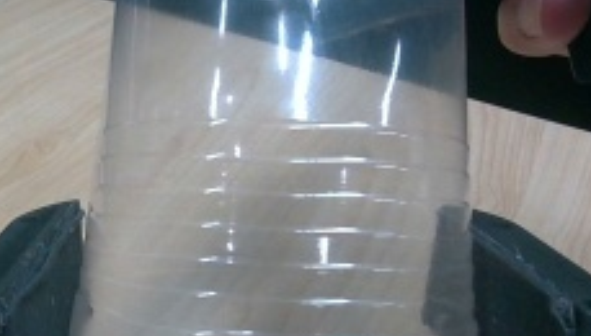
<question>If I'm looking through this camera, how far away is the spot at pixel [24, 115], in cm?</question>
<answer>approximately 32.6 cm</answer>
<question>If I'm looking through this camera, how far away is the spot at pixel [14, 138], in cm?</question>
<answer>approximately 30.6 cm</answer>
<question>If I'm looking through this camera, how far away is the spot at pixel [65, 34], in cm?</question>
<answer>approximately 41.6 cm</answer>
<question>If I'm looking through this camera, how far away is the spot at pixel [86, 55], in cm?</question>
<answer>approximately 39.2 cm</answer>
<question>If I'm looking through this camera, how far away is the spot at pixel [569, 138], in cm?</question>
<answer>approximately 36.3 cm</answer>
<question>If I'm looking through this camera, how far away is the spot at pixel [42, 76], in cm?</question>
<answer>approximately 36.5 cm</answer>
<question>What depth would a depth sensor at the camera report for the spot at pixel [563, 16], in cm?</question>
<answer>approximately 15.8 cm</answer>
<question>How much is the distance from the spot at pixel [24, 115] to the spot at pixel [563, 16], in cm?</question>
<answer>approximately 28.6 cm</answer>
